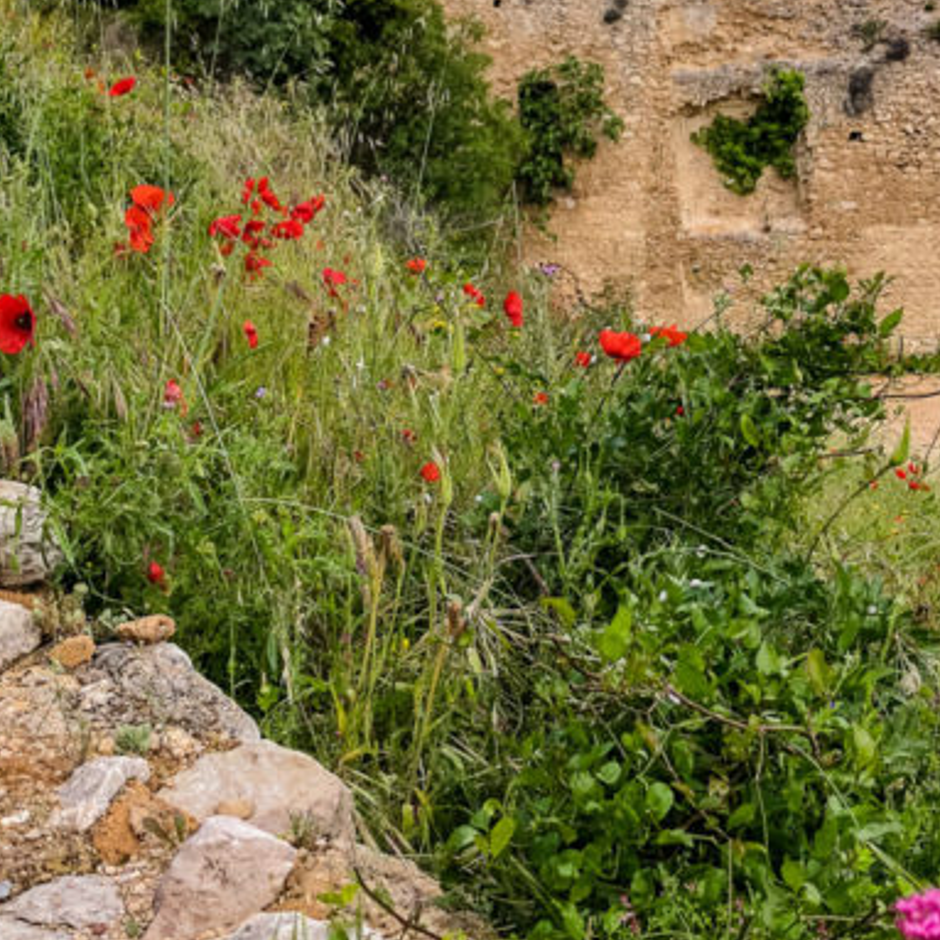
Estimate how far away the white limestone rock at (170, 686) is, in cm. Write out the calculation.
Edges: (80, 689), (258, 729)
Physical size ≈ 31.6 cm
Size in pixels = sqrt((258 - 80)^2 + (729 - 689)^2) = 182 px
Focal length ≈ 1240 px
Depth = focal length * physical size / size in pixels = 1240 * 31.6 / 182 = 215.3 cm
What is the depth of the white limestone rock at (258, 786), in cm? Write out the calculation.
Edges: (160, 792), (355, 828)
Physical size ≈ 30.7 cm
Size in pixels = sqrt((355 - 160)^2 + (828 - 792)^2) = 198 px
Depth = focal length * physical size / size in pixels = 1240 * 30.7 / 198 = 192.3 cm
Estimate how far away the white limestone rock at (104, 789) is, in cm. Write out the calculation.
Edges: (57, 828), (139, 757)
Physical size ≈ 16.7 cm
Size in pixels = sqrt((139 - 57)^2 + (828 - 757)^2) = 108 px
Depth = focal length * physical size / size in pixels = 1240 * 16.7 / 108 = 191.7 cm
